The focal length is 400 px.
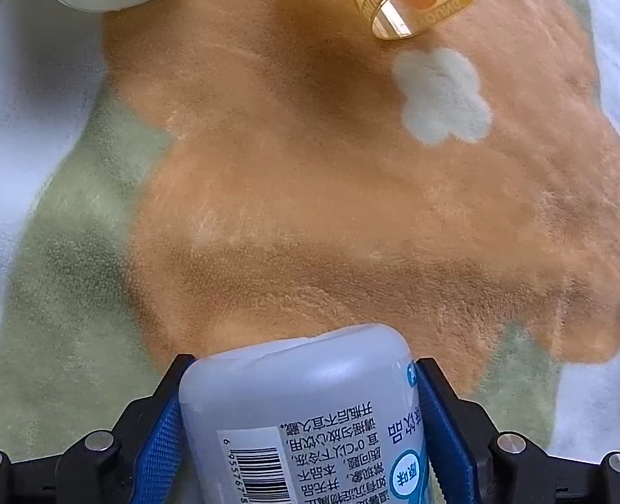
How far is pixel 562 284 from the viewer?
14.4 cm

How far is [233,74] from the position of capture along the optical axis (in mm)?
125

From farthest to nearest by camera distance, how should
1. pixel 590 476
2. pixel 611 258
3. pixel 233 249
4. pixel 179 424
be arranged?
pixel 611 258 → pixel 233 249 → pixel 179 424 → pixel 590 476

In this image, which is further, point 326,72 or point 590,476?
point 326,72

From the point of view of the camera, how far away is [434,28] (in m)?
0.145

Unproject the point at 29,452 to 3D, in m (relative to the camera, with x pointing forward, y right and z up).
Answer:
(0.097, -0.093, -0.065)

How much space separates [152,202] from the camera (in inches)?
4.47

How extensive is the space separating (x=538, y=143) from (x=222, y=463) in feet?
0.545

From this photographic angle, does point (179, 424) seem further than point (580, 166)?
No

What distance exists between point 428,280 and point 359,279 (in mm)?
25

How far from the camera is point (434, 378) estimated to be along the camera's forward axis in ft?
0.325

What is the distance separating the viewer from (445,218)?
0.448 ft

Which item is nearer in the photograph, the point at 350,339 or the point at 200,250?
the point at 350,339

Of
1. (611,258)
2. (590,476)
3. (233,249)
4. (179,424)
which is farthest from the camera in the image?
(611,258)

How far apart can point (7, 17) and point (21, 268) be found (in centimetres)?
10.2

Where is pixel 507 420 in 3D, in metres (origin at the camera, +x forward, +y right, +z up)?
(0.135, 0.078, -0.066)

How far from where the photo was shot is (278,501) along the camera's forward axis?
0.250 feet

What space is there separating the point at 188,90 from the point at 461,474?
13.2 cm

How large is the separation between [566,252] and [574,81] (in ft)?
0.309

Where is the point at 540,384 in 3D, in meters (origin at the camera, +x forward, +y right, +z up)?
(0.140, 0.094, -0.053)

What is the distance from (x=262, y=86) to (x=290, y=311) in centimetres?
7.5

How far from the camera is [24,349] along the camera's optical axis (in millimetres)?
100

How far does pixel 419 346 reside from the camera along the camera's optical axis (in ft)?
0.432
